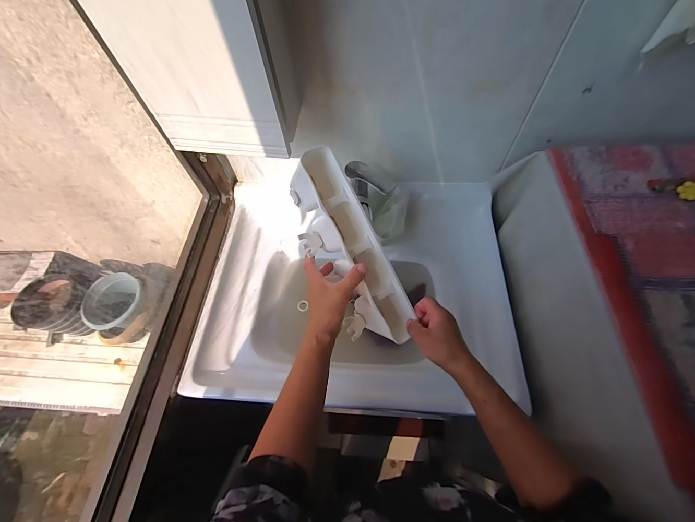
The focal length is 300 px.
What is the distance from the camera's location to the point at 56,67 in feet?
1.772

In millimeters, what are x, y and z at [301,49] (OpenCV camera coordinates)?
(-72, -330, 474)

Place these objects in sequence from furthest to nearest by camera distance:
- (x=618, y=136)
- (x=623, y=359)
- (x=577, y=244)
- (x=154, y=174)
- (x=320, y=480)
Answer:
(x=320, y=480), (x=154, y=174), (x=618, y=136), (x=577, y=244), (x=623, y=359)

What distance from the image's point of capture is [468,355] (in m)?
0.402

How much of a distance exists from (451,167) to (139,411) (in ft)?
2.468

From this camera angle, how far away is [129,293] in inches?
47.12

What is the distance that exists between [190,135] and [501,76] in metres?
0.518

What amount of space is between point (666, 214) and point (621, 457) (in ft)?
1.184

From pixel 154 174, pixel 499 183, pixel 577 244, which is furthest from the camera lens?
pixel 154 174

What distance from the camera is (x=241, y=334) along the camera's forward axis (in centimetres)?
62.7

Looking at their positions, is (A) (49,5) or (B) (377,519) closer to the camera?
(B) (377,519)

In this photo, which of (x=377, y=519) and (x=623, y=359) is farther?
(x=623, y=359)

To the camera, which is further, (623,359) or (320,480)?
(320,480)

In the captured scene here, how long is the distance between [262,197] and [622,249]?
2.259 feet

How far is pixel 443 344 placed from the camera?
0.411m

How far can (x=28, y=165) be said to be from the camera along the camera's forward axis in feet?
2.520

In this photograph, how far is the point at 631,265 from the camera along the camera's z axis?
1.348ft

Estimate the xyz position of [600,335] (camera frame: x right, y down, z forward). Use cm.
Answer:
(33.4, 9.8, 40.0)

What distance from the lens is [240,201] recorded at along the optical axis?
0.744 meters

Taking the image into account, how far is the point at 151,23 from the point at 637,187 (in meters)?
0.722

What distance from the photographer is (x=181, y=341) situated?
0.566 meters

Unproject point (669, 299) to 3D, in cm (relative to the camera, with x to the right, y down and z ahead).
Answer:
(41.2, 5.0, 38.8)

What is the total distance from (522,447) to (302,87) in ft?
1.998
